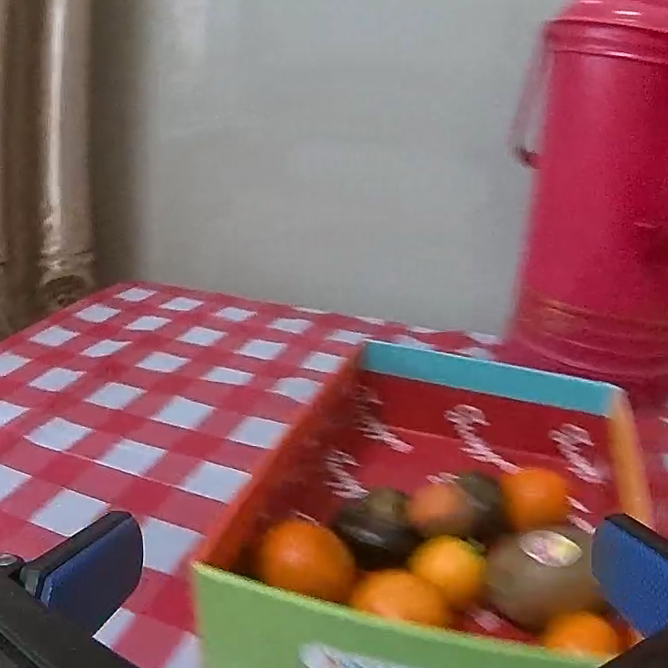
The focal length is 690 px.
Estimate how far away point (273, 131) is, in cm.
66.0
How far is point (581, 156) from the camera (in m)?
0.454
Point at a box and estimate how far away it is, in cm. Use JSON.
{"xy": [403, 417], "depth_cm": 44.8}
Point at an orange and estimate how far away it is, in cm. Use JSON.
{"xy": [301, 559], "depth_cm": 26.9}
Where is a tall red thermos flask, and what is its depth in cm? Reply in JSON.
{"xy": [632, 65], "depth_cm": 41.1}
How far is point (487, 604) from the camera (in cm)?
28.7
